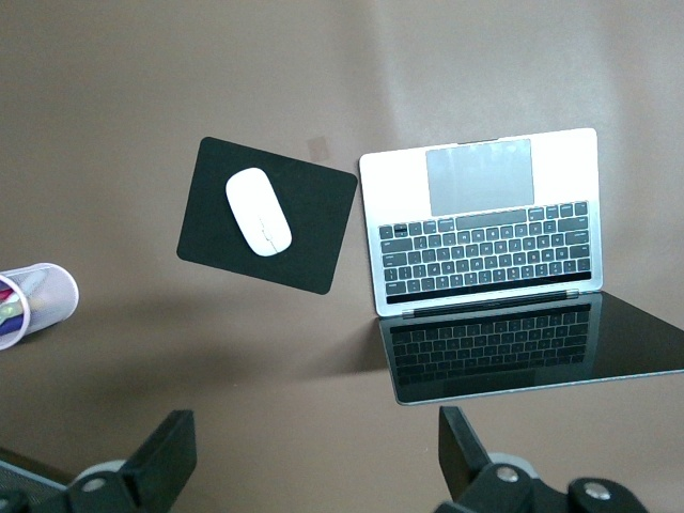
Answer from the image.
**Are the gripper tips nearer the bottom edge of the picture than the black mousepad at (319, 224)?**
Yes.

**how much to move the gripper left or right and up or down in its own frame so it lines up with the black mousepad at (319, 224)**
Left: 2.5 centimetres, up: 7.6 centimetres.

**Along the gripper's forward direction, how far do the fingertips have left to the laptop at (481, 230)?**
Approximately 37.7 centimetres.

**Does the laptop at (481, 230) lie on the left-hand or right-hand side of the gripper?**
Right.

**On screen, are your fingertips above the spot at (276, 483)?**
Yes.

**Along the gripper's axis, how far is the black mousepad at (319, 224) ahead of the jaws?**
Approximately 38.1 centimetres.

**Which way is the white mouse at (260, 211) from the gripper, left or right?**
Left.

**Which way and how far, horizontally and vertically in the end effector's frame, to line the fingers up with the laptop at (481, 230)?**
Right: 18.5 centimetres, up: 6.9 centimetres.

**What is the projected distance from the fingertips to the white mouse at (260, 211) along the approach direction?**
Approximately 35.8 centimetres.

